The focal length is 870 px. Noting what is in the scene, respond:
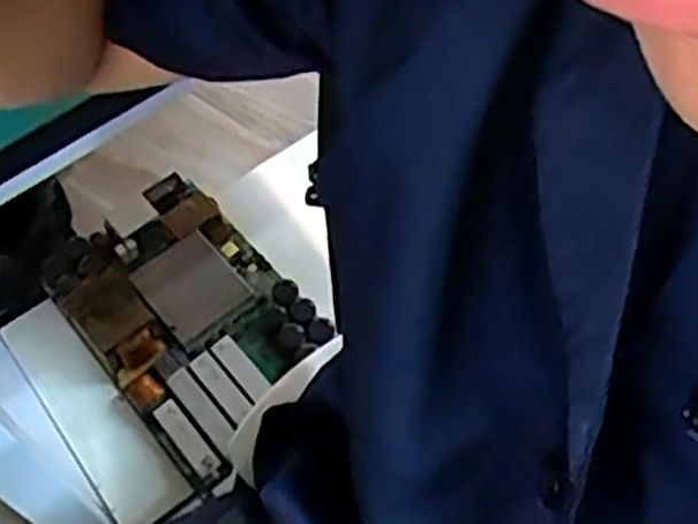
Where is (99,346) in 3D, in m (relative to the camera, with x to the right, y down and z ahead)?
(-0.257, 0.087, 0.887)

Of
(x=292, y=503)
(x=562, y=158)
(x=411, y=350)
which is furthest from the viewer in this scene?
(x=292, y=503)

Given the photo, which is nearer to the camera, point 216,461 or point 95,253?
point 216,461

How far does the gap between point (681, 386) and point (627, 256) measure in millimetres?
48

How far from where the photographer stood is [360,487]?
0.363 meters

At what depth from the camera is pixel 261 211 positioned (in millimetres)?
1047

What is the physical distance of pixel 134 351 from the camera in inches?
36.23

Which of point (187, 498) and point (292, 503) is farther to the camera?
point (187, 498)

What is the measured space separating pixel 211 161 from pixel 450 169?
104.4cm

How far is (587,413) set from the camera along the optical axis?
23.6 centimetres

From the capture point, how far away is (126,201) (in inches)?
43.11

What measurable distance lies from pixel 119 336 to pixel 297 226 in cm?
25.7

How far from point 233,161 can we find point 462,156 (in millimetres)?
1077

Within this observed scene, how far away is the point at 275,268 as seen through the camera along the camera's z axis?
0.992 metres

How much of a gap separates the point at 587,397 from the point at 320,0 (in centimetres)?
14.4

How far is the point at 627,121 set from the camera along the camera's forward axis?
0.680ft

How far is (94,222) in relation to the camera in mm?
1034

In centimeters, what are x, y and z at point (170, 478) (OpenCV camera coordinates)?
(-18.4, 22.2, 88.7)

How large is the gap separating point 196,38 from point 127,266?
702mm

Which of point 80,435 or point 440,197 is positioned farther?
point 80,435

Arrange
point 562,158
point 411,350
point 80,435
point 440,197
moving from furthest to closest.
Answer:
point 80,435, point 411,350, point 440,197, point 562,158

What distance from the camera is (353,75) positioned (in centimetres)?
26.5

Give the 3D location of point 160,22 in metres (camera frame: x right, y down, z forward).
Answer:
(-0.068, -0.086, 0.310)
